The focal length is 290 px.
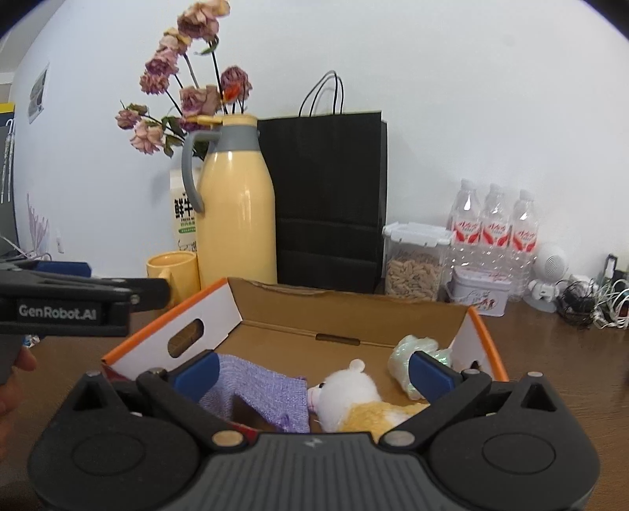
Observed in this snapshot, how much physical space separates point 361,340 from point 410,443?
12.76 inches

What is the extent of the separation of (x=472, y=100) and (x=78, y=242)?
156.1 cm

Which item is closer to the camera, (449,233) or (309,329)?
(309,329)

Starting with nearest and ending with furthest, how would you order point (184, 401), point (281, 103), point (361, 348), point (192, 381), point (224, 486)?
1. point (224, 486)
2. point (184, 401)
3. point (192, 381)
4. point (361, 348)
5. point (281, 103)

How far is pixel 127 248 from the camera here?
35.55 inches

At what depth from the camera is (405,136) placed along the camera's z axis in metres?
0.517

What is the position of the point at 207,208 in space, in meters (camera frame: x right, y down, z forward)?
(-0.165, -0.116, 0.416)

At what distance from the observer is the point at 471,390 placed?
74 mm

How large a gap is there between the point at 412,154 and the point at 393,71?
0.188m

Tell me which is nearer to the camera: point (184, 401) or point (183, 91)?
point (184, 401)

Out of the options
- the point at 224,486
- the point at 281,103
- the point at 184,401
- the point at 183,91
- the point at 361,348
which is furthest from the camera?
the point at 281,103

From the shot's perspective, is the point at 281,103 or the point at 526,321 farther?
the point at 281,103

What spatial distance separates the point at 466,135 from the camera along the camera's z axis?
472 mm

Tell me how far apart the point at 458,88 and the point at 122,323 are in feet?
2.123

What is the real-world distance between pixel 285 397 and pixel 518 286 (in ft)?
1.691

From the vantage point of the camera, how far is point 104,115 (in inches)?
29.80

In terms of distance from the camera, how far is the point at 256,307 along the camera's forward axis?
40.0 centimetres

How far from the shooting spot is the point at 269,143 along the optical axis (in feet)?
1.692

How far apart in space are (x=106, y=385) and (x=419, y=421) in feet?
0.290

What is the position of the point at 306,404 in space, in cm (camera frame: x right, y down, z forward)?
(-0.7, 9.4, 21.6)

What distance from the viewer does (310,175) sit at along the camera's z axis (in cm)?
50.7

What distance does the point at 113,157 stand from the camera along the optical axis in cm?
80.0

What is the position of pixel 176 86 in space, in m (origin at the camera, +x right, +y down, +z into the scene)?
(-0.398, -0.567, 0.627)
